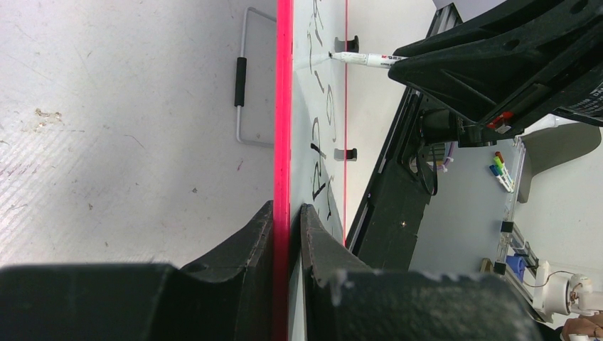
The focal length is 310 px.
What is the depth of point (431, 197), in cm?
58.2
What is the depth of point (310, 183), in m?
0.161
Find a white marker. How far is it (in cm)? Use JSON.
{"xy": [377, 60], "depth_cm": 23.8}
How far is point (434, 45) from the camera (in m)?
0.224
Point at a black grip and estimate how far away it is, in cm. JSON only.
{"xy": [242, 60], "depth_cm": 33.6}
